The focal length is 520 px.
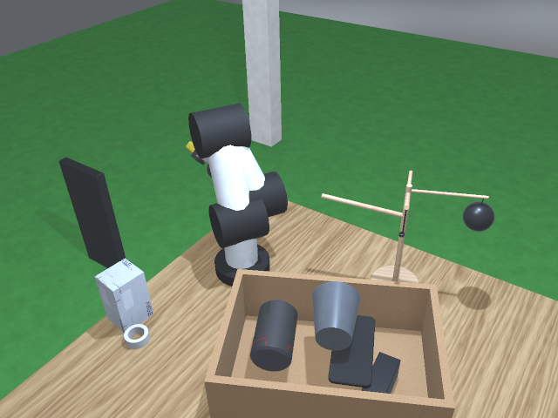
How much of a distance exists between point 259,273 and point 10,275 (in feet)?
6.193

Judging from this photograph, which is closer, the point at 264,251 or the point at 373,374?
the point at 373,374

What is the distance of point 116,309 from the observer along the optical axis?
3.325 ft

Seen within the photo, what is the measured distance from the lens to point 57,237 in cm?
266.1

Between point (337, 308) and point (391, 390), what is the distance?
0.576ft

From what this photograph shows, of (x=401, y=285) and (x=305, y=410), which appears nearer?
(x=305, y=410)

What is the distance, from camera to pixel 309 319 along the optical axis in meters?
1.058

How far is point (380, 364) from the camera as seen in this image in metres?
0.915

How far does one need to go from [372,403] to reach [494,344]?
1.165ft

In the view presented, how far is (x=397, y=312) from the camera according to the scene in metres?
1.013

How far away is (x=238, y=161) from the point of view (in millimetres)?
1058

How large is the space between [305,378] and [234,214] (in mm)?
348

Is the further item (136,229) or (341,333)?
(136,229)

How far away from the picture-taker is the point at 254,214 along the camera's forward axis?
1.075 m

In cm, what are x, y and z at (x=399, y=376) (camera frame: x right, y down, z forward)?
(22.1, 30.6, 95.0)

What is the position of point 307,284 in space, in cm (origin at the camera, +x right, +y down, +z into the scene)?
(5.5, 14.5, 100.2)

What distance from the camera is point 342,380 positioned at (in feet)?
2.891
